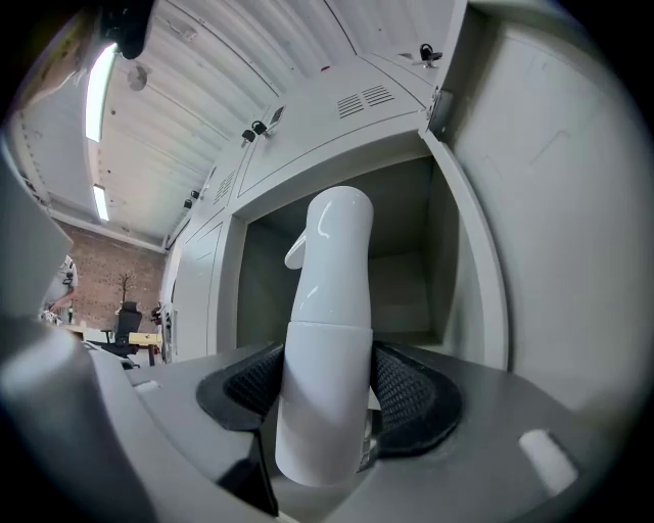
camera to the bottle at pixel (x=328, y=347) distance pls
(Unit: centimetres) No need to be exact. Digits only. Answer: 7
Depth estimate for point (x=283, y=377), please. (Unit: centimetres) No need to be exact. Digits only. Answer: 8
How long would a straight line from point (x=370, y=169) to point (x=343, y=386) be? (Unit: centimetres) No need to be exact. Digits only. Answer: 17
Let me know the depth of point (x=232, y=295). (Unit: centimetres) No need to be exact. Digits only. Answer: 18
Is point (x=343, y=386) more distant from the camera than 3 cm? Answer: Yes
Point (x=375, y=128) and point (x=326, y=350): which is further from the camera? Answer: point (x=375, y=128)
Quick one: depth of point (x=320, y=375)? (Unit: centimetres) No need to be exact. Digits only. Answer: 7
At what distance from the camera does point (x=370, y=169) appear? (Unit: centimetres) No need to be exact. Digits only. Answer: 13
